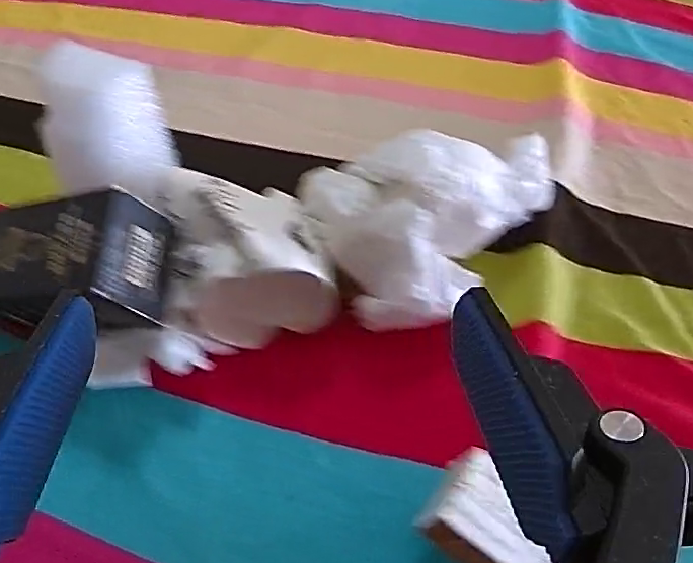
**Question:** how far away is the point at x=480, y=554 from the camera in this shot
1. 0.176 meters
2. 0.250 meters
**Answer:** 1. 0.176 meters

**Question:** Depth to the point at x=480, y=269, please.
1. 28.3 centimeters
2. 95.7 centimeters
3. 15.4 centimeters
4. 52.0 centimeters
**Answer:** 1. 28.3 centimeters

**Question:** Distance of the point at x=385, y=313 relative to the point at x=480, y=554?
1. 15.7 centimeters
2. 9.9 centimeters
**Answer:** 2. 9.9 centimeters

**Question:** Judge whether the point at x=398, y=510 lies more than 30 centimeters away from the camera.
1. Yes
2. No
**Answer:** 2. No

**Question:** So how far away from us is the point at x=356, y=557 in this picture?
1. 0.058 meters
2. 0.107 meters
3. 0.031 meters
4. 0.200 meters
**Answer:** 4. 0.200 meters

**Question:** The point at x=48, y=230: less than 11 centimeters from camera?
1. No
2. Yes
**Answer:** 1. No

